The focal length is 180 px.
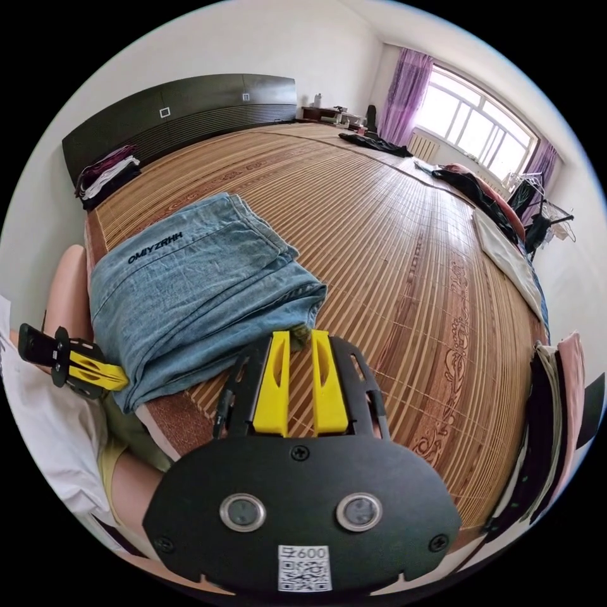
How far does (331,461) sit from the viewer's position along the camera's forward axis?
0.041 meters

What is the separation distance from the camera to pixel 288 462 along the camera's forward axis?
0.041m

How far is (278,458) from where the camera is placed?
0.042 m
